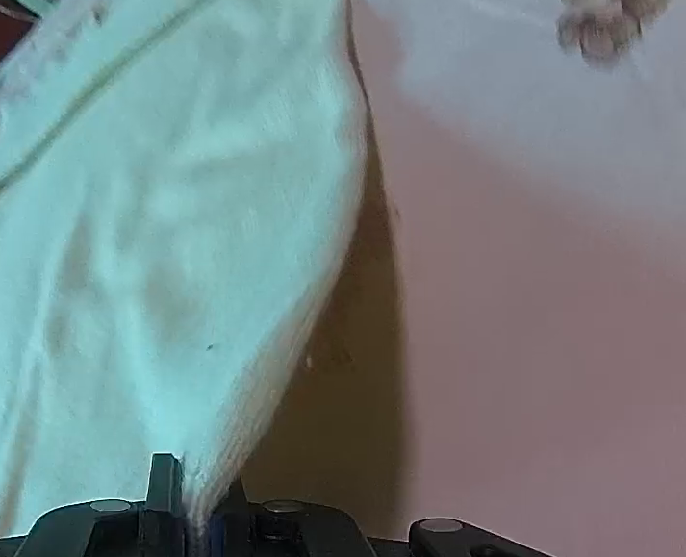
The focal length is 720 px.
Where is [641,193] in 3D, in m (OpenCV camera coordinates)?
(0.076, -0.021, 0.169)

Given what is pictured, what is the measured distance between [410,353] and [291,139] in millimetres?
120

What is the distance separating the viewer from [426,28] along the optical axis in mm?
262

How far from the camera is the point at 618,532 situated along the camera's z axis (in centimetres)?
13.3

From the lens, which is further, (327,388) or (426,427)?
(327,388)

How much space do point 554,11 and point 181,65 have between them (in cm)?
25.1

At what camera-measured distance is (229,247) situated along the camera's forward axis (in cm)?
26.8

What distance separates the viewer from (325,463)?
0.19 meters

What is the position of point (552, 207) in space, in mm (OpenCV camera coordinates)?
(56, -19, 185)

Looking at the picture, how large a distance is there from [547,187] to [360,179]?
6.9 cm

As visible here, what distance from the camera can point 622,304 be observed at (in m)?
0.16

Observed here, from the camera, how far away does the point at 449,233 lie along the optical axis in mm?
206

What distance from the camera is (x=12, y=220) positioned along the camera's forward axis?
0.47 m

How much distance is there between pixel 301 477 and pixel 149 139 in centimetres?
24.4

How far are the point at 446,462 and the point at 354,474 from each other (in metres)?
0.03

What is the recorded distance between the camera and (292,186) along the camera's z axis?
0.858 ft

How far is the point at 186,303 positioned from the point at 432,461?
0.13 metres

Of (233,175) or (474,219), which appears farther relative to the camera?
(233,175)

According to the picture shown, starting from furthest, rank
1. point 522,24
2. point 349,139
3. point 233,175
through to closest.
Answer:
point 233,175 > point 349,139 > point 522,24

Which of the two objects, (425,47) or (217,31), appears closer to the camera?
(425,47)

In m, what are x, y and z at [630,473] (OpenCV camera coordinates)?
(0.062, 0.039, 0.138)

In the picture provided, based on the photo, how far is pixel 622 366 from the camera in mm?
151

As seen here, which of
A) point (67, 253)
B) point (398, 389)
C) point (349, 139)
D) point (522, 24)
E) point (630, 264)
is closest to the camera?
point (630, 264)
